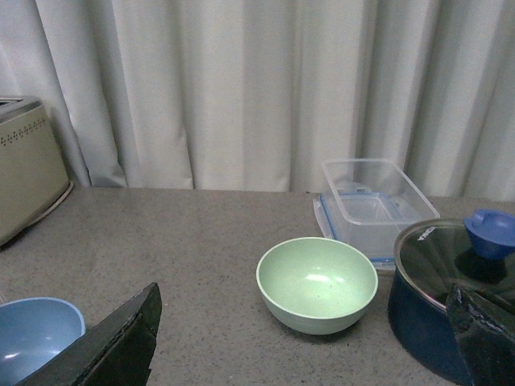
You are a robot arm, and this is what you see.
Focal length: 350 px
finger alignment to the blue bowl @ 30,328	left 26.2 cm; down 22.0 cm
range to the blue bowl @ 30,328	36.6 cm
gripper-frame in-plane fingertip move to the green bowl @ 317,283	right 5.4 cm; down 23.4 cm
